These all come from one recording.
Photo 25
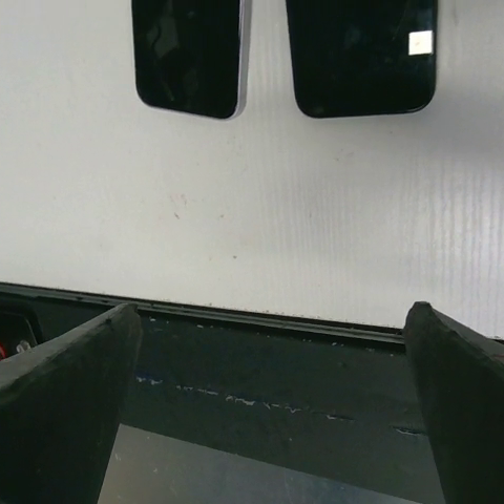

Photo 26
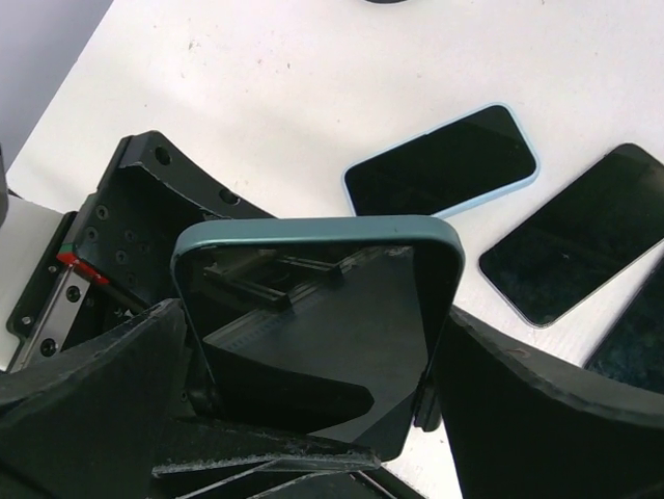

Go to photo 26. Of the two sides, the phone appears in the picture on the right.
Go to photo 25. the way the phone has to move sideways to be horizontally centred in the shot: left.
